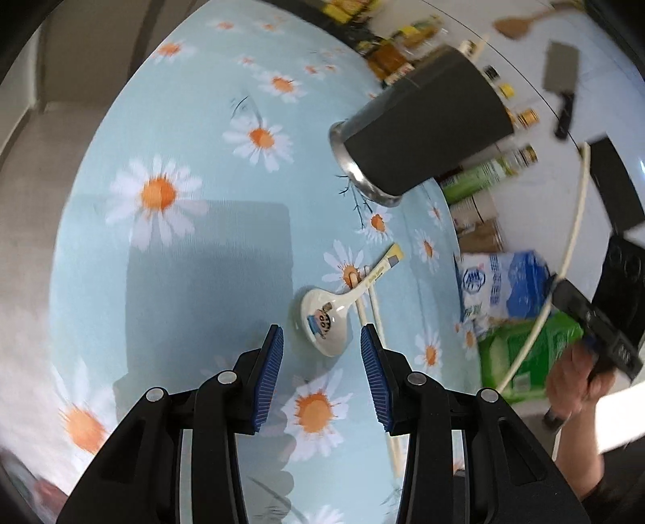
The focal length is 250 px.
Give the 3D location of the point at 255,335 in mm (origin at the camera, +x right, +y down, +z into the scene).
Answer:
(-38, 37, 132)

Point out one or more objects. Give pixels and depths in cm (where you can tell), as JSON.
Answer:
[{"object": "cleaver", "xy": [560, 80]}, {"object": "green packet", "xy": [547, 348]}, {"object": "daisy tablecloth", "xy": [201, 249], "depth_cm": 12.5}, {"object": "blue-white bag", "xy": [504, 286], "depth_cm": 29.8}, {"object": "white ceramic spoon", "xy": [323, 318], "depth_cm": 16.2}]

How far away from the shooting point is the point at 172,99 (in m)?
0.13

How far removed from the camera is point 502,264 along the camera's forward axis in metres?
0.31

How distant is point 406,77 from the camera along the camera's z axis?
171mm

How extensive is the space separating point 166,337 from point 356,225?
6.83 inches

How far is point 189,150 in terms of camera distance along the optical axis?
13.4 centimetres

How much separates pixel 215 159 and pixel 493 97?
218 millimetres

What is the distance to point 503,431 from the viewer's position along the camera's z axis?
0.160 feet

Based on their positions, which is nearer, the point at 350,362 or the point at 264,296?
the point at 264,296

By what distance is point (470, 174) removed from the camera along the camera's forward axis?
365 millimetres

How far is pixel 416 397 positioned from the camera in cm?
7.0

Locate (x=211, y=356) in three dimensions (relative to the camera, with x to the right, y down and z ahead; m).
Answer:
(-0.058, 0.044, 0.113)

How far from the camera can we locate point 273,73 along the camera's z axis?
21.6 centimetres

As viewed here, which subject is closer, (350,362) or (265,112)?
(350,362)

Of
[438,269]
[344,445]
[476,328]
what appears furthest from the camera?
[476,328]

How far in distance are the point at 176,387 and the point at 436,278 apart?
0.29 meters

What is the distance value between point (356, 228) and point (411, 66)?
0.48 m
